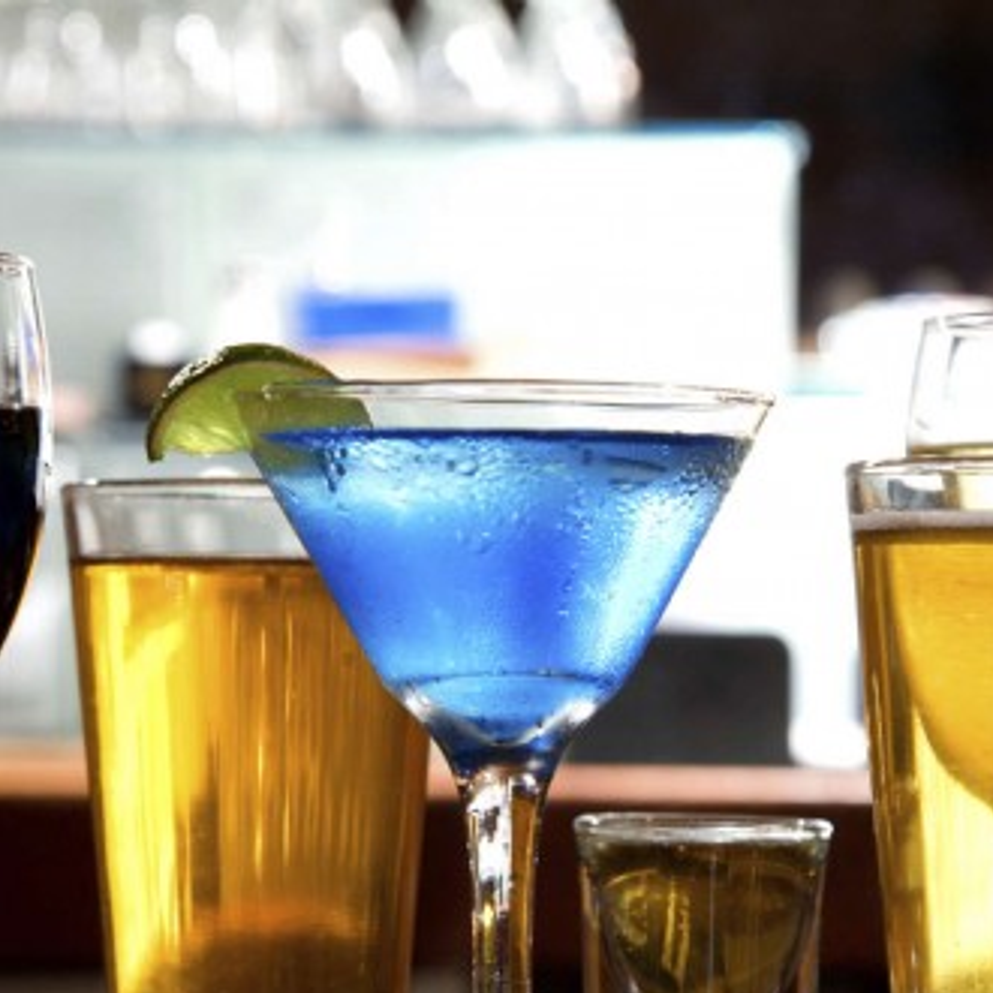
From where the picture was taken, the point at (x=13, y=522) is about 85 cm away.
The estimated depth of the glass rim located at (x=528, y=389) from the camera is 84 cm.
From the lens, the lime garnish on rim located at (x=218, y=395) is about 93 cm away.
The distance between the lens and the blue cocktail located at (x=501, y=690) is 88 cm.
Relative to the camera, the point at (x=272, y=961) sits at a depth of 97 cm.
The straight-line distance between the lime garnish on rim located at (x=218, y=395) and the glass rim located at (x=528, y=389) is 11 cm.
